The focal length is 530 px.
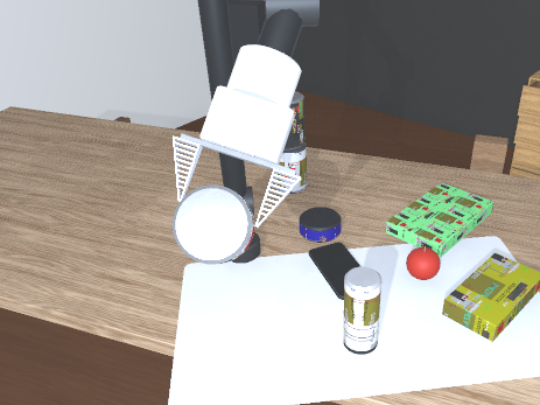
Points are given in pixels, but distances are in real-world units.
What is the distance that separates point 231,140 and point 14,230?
0.772 metres

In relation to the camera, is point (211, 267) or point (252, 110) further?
point (211, 267)

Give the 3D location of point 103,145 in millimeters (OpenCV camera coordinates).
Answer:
(-454, -156, 1500)

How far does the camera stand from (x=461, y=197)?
3.629ft

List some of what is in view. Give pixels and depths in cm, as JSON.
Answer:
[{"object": "can", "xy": [214, 224], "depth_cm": 57.2}, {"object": "box", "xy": [440, 218], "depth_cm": 104.4}]

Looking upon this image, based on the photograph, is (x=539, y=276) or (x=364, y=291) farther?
(x=539, y=276)

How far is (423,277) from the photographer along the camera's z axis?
2.992ft

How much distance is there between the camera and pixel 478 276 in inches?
34.78

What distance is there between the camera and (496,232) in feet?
3.419

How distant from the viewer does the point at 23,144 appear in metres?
1.534

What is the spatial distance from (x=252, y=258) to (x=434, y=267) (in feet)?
1.093

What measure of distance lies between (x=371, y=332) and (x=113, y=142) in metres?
1.000

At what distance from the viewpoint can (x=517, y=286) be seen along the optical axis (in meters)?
0.855

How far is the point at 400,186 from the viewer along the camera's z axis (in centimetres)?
122.0

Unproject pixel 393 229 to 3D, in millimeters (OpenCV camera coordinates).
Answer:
(246, 53, 1046)

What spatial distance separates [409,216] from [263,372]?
1.500 feet

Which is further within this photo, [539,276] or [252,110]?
[539,276]

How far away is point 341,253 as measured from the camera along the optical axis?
3.291ft
